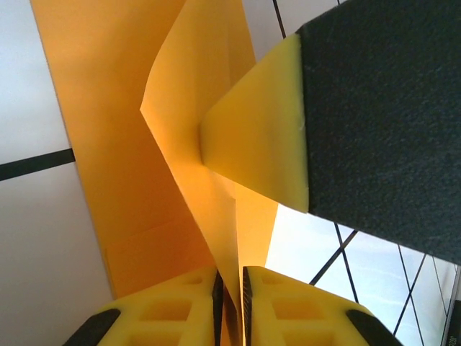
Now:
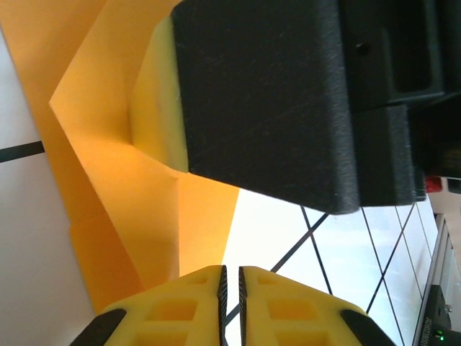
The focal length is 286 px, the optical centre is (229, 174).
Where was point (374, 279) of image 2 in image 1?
[402, 294]
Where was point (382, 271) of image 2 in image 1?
[409, 285]
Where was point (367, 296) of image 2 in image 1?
[395, 313]
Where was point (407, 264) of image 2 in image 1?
[433, 278]
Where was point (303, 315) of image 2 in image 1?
on the gripper
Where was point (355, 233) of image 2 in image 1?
[385, 246]
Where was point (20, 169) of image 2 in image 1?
[53, 179]
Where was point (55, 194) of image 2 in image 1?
[88, 208]
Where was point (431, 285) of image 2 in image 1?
[455, 301]
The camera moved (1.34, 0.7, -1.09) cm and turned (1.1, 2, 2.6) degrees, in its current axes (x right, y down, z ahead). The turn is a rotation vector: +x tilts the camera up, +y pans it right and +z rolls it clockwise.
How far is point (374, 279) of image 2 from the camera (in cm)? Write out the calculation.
In image 1: (402, 294)
Lens distortion: small
Corrected for the turn = (402, 294) rotated by (-1.1, -2, -2.6) degrees = (395, 290)
Disparity in x = 395 − 374 = 21 px
Pixels from centre = 395 − 229 = 166 px
Depth = (focal length × move right − pixels from centre × move ahead) ÷ disparity = (286 × 1.34 − 166 × (-1.09)) ÷ 21 = (383.24 − (-180.94)) ÷ 21 = 564.18 ÷ 21 = 26.9 cm
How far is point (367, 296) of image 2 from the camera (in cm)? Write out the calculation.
In image 1: (395, 313)
Lens distortion: small
Corrected for the turn = (395, 313) rotated by (-1.1, -2, -2.6) degrees = (389, 310)
Disparity in x = 389 − 367 = 22 px
Pixels from centre = 389 − 229 = 160 px
Depth = (focal length × move right − pixels from centre × move ahead) ÷ disparity = (286 × 1.34 − 160 × (-1.09)) ÷ 22 = (383.24 − (-174.4)) ÷ 22 = 557.64 ÷ 22 = 25.3 cm
